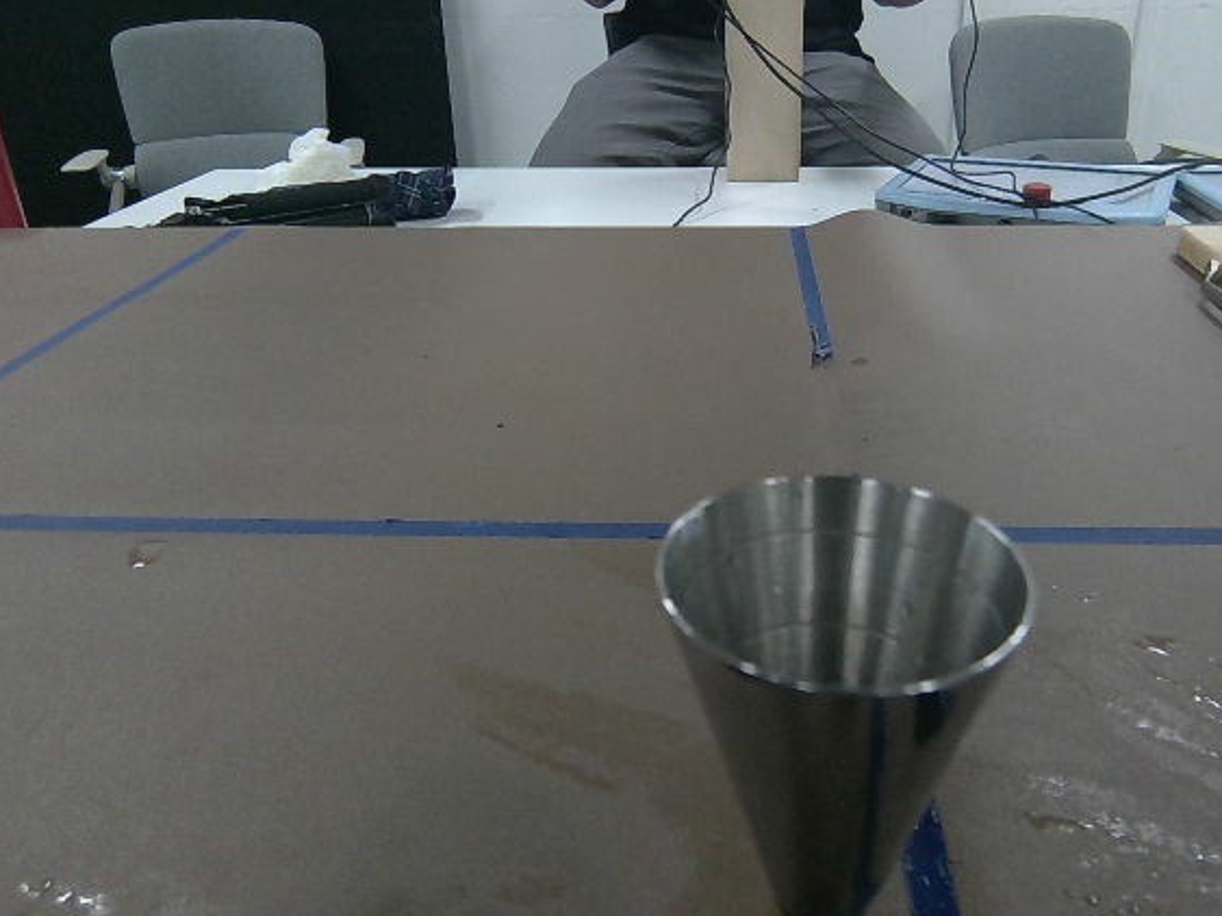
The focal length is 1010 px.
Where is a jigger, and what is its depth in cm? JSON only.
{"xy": [849, 613], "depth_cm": 15.4}
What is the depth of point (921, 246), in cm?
67.2
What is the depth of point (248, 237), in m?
0.72
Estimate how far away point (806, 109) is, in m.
1.52
